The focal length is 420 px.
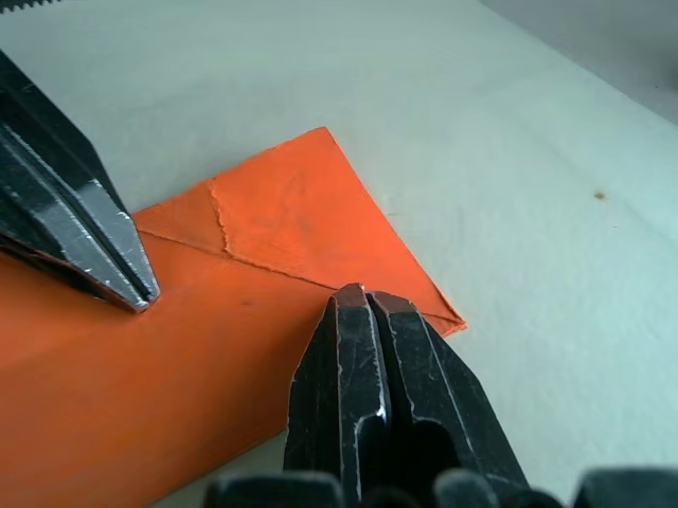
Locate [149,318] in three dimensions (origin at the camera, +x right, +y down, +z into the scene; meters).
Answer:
(-0.046, 0.016, 0.100)

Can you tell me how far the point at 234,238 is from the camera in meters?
0.114

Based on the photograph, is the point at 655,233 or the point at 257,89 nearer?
the point at 655,233

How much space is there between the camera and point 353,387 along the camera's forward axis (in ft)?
0.203

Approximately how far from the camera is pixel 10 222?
3.45 inches

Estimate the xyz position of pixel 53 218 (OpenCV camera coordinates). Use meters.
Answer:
(-0.062, -0.007, 0.089)

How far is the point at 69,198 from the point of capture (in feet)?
0.302

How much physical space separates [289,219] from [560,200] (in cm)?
8.8

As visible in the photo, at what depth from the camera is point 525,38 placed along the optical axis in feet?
0.619

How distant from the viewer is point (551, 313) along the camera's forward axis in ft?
0.363

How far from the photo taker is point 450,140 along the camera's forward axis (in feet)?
0.485

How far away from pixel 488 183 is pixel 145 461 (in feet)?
0.402

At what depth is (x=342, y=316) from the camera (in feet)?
0.256

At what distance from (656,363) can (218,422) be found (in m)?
0.107

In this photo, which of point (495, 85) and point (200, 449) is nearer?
point (200, 449)

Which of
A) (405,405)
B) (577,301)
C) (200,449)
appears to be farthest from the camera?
(577,301)

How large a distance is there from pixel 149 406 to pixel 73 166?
0.057 m

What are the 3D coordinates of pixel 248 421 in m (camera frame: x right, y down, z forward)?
(-0.019, 0.036, 0.087)

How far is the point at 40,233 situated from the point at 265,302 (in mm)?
51

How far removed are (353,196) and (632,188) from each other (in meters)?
0.095

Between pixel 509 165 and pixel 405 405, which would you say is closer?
pixel 405 405

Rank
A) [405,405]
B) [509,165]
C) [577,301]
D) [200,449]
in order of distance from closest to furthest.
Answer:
1. [405,405]
2. [200,449]
3. [577,301]
4. [509,165]

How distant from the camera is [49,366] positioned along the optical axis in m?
0.092
